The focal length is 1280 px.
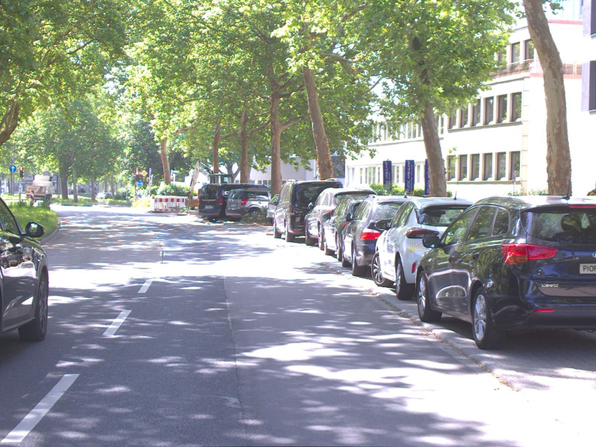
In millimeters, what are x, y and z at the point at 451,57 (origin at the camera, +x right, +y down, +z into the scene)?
(3836, -4112, 31963)

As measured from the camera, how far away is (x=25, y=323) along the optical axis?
38.9ft

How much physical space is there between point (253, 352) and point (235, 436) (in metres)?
4.18

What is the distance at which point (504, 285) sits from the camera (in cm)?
1182

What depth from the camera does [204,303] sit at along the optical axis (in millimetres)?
17505

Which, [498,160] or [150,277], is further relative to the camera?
[498,160]

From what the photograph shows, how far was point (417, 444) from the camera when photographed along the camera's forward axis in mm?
7565

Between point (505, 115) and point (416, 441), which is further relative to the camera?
point (505, 115)

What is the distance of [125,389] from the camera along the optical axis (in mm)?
9790

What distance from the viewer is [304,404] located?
9106 mm

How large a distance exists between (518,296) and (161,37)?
5845 cm

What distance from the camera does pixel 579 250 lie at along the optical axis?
1155 centimetres

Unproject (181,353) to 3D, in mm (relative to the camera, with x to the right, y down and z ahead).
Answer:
(-1089, 1206, 11947)

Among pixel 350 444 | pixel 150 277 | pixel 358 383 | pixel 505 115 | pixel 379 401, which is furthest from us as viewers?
pixel 505 115

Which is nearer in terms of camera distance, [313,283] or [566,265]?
[566,265]

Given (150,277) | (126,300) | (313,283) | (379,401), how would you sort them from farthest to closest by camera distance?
(150,277), (313,283), (126,300), (379,401)

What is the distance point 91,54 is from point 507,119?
25.3 metres

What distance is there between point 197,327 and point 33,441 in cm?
666

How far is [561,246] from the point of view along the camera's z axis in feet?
37.6

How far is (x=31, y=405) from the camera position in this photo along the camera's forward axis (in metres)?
8.85

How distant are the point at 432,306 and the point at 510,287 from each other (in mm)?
3424

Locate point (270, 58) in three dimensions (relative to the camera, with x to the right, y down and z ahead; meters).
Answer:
(-1.20, -7.22, 56.10)

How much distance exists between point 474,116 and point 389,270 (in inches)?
1944
